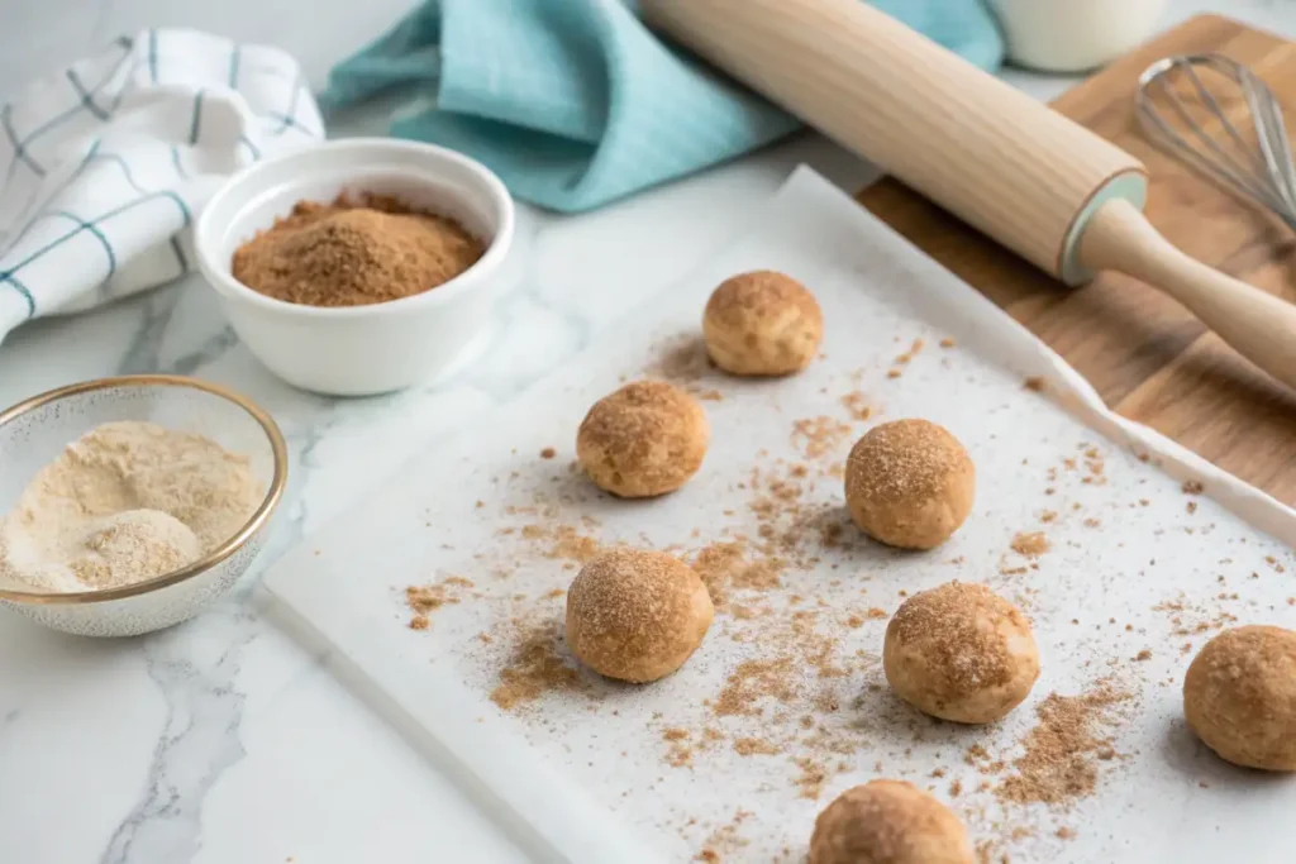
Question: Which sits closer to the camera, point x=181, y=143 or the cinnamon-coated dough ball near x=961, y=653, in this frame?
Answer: Of point x=181, y=143 and the cinnamon-coated dough ball near x=961, y=653, the lower depth value goes to the cinnamon-coated dough ball near x=961, y=653.

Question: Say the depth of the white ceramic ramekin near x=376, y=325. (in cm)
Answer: The camera is separated from the white ceramic ramekin near x=376, y=325 by 57.6 centimetres.

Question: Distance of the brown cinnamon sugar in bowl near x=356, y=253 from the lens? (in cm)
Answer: From the viewpoint of this photo, the brown cinnamon sugar in bowl near x=356, y=253 is 59.2 centimetres away.

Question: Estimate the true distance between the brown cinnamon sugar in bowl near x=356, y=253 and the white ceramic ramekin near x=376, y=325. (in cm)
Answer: The Euclidean distance from the brown cinnamon sugar in bowl near x=356, y=253 to the white ceramic ramekin near x=376, y=325 measures 2.8 centimetres.

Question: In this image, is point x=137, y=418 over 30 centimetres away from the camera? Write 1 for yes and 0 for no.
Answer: 1

